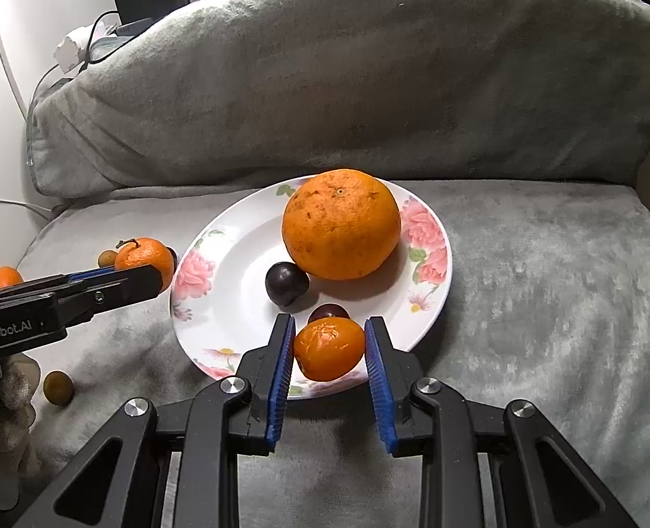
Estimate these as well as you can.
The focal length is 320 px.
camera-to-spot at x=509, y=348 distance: 15.2 centimeters
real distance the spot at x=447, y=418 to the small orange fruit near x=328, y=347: 5.4 centimeters
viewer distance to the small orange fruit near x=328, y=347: 11.1 centimeters
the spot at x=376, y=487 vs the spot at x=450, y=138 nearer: the spot at x=376, y=487
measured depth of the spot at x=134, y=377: 18.5 centimeters
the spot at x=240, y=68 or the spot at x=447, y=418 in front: the spot at x=447, y=418
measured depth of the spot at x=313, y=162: 28.3 centimeters
